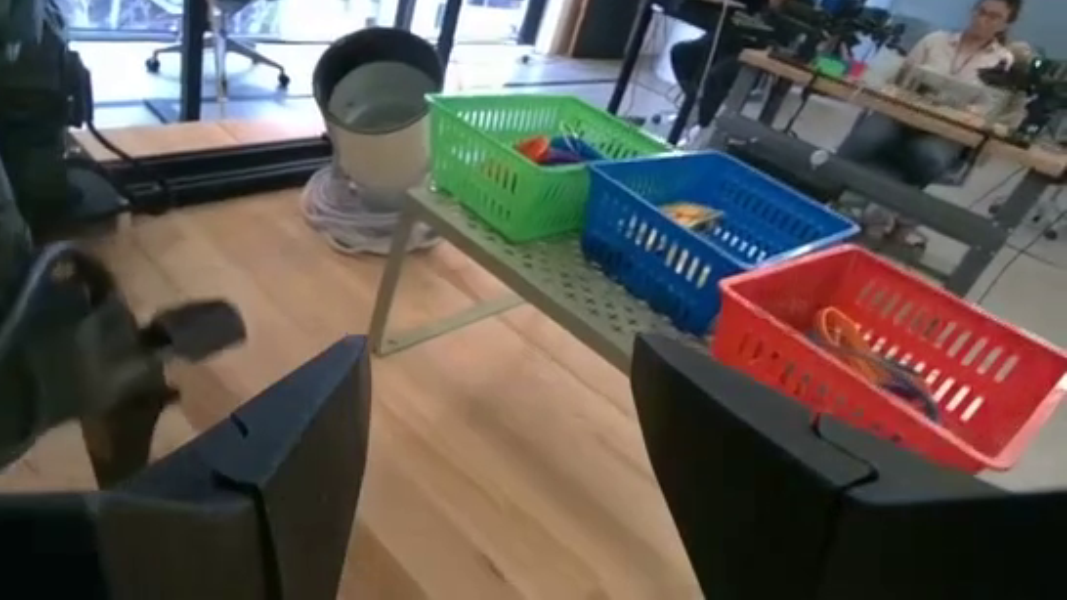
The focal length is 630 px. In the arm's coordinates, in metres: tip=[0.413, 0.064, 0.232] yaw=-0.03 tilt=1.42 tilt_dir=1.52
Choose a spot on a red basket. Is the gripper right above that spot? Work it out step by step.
Red basket: at (991, 368)
Spot straight below the gripper: below the image
Offset right in the image ≈ 0.279 m
Offset up in the image ≈ 0.158 m
Image right, in the arm's axes = (cos(yaw), sin(yaw)) = (cos(-0.03), sin(-0.03)) = (1.000, -0.030)
Image up, in the arm's axes = (-sin(yaw), cos(yaw)) = (0.030, 1.000)
Move = offset right × image right + offset up × image up = 0.279 × (1.000, -0.030) + 0.158 × (0.030, 1.000) = (0.284, 0.150) m
Target = tip + move = (0.413, 0.064) + (0.284, 0.150) = (0.697, 0.214) m
Length of the move = √(0.284² + 0.150²) = 0.321 m
Lined up (within 0.02 m)? 0.321 ≥ 0.02, so no
